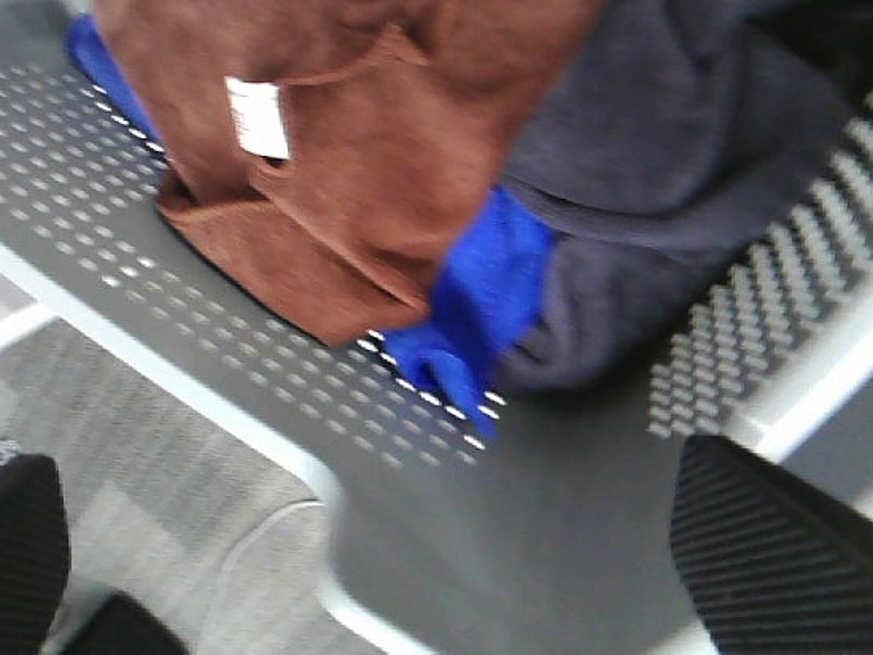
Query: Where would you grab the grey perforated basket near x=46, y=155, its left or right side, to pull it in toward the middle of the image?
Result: right
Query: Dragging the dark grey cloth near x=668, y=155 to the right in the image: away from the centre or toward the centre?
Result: away from the centre
